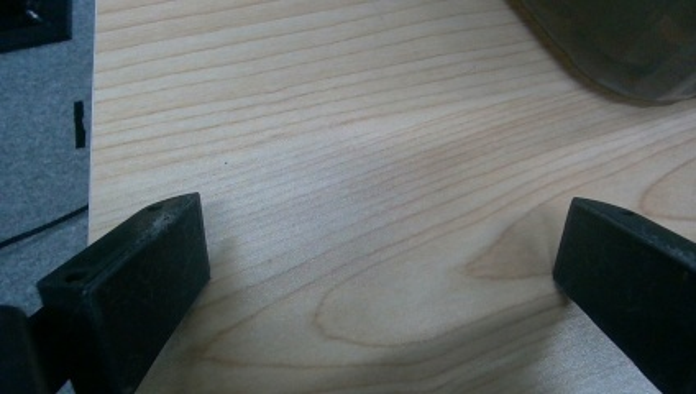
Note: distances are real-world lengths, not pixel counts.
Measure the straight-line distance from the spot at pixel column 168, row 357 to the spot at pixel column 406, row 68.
116 millimeters.
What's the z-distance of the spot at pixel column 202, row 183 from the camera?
110 millimeters.
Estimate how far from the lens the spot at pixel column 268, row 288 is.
96 millimeters.
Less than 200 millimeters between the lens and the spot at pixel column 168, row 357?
Yes.
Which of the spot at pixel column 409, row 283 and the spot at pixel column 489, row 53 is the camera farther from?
The spot at pixel column 489, row 53.
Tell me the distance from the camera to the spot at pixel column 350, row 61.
130 millimeters.
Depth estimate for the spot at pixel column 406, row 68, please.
129 millimeters.
